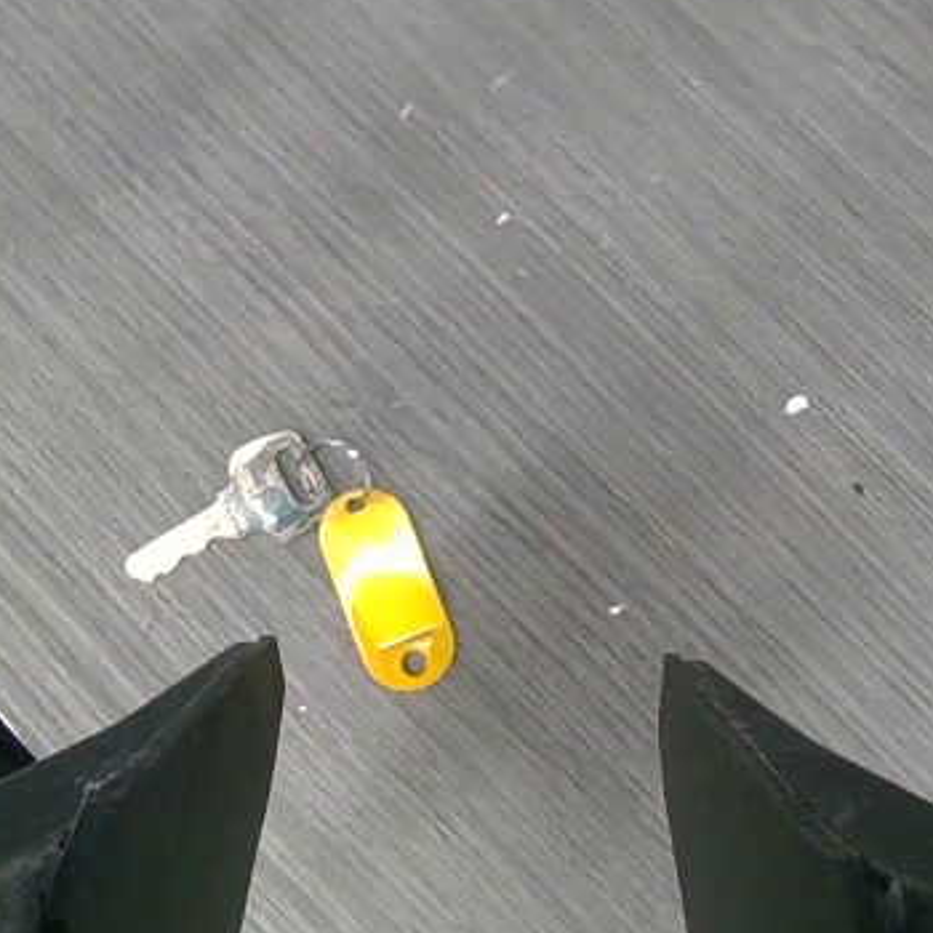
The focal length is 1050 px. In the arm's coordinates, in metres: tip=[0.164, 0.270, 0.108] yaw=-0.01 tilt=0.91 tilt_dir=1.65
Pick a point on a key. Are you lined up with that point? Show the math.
Key: at (235, 507)
Where the gripper would land if lowered straight down: (516, 645)
Offset right in the picture ≈ -0.066 m
Offset up in the picture ≈ 0.031 m
Picture right, in the arm's axes = (cos(yaw), sin(yaw)) = (cos(-0.01), sin(-0.01)) = (1.000, -0.010)
Picture up, in the arm's axes = (-sin(yaw), cos(yaw)) = (0.010, 1.000)
Move = offset right × picture right + offset up × picture up = -0.066 × (1.000, -0.010) + 0.031 × (0.010, 1.000) = (-0.066, 0.032) m
New position = tip + move = (0.164, 0.270) + (-0.066, 0.032) = (0.098, 0.302) m
Length of the move = √((-0.066)² + 0.032²) = 0.073 m
Lined up (within 0.02 m)? 0.073 ≥ 0.02, so no
